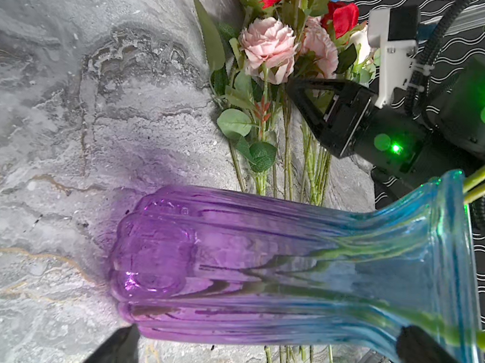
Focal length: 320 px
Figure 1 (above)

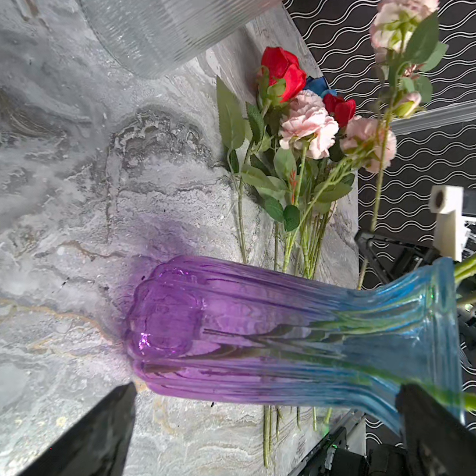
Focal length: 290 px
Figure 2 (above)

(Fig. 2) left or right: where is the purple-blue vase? Right.
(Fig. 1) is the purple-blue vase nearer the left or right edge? Right.
